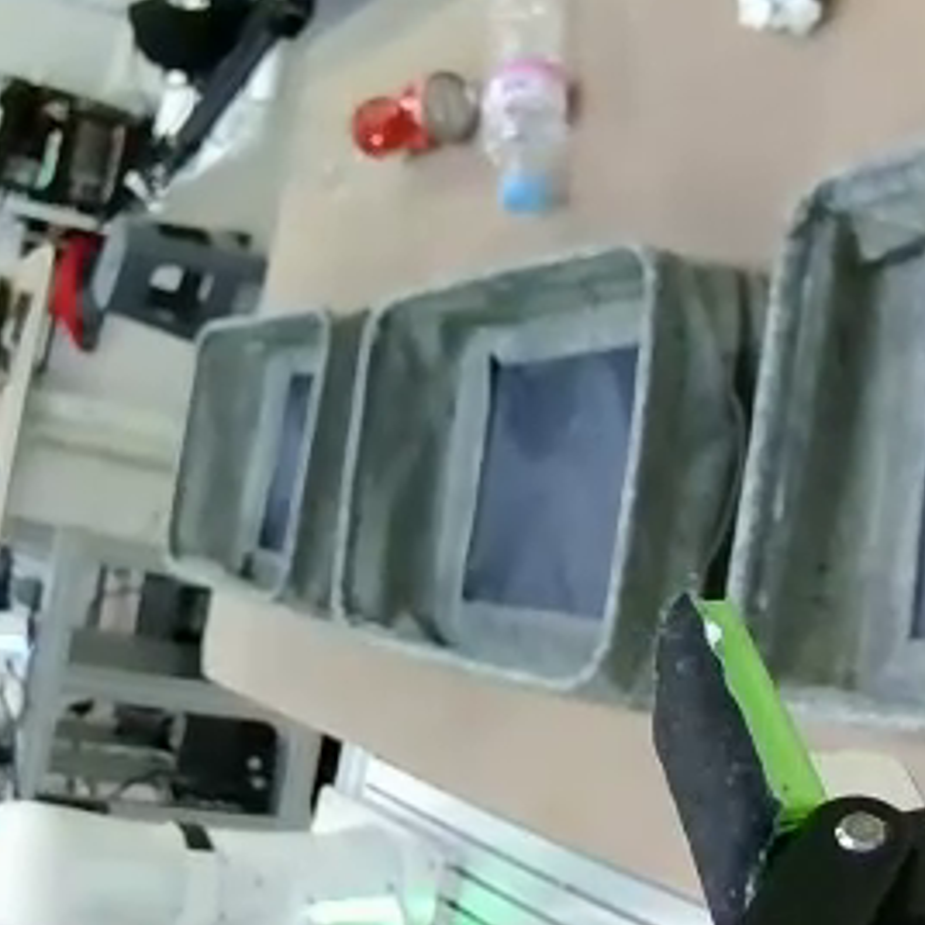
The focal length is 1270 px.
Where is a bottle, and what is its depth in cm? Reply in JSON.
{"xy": [533, 88], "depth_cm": 80.2}
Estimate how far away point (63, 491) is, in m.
3.069
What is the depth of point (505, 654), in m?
0.736
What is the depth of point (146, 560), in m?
2.597
